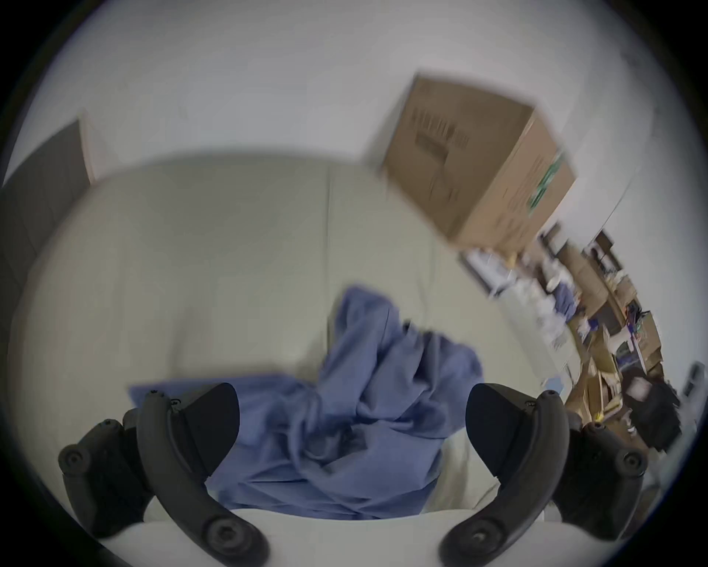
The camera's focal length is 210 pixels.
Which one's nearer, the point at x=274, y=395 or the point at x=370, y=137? the point at x=274, y=395
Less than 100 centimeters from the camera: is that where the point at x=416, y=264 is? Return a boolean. true
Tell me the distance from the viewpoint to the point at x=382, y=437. approximately 16.1 centimeters
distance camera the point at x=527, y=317 approximately 43.3 centimeters
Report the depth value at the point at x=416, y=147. approximately 70.3 centimeters
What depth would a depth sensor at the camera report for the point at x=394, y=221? approximately 60.3 centimeters
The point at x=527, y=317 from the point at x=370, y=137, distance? approximately 94.3 centimeters
